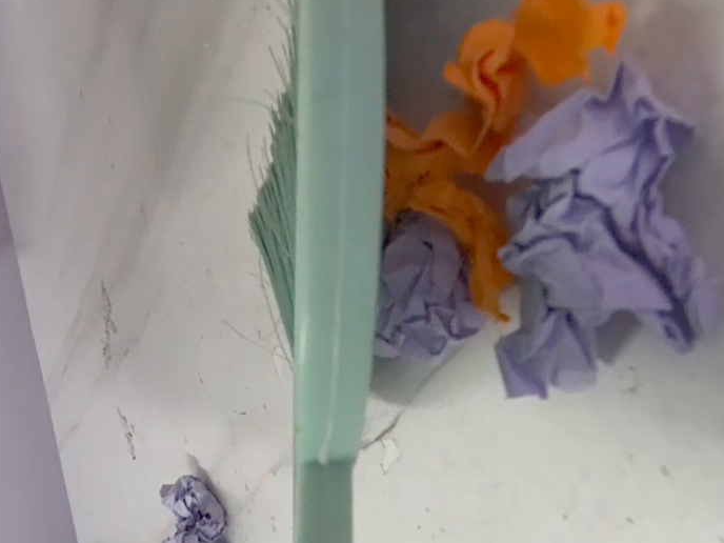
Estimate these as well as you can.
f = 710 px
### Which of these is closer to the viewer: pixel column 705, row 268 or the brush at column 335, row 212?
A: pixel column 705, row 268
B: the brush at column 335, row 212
B

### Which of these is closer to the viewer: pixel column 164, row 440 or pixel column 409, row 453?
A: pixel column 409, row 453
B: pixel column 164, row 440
A

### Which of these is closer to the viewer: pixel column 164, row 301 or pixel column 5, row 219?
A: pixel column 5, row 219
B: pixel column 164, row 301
B

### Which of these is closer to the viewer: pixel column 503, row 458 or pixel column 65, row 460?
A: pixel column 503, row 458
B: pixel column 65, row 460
A

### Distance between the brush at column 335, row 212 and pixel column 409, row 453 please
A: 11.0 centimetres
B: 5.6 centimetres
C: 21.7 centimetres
A

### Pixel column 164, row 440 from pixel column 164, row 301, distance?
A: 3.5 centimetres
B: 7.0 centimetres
B

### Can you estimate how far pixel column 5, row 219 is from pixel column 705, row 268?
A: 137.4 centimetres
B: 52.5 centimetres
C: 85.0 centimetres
B

